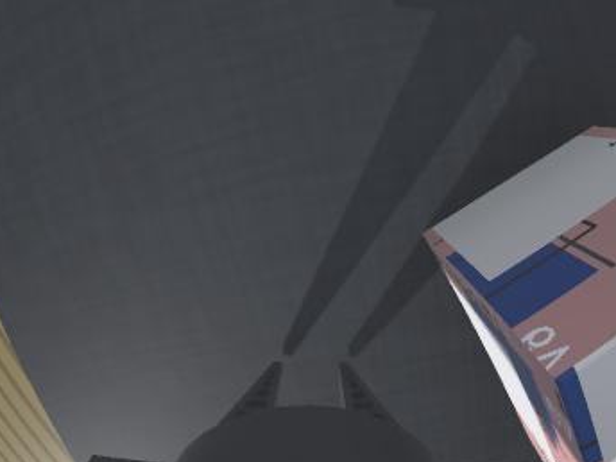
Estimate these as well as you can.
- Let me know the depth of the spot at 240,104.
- 14.4 centimeters.
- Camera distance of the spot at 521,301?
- 8.3 centimeters.
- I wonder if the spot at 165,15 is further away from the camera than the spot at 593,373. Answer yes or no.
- Yes.
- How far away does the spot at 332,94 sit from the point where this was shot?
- 14.3 centimeters.
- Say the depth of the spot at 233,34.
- 13.9 centimeters.
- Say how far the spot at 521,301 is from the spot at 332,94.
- 9.1 centimeters.
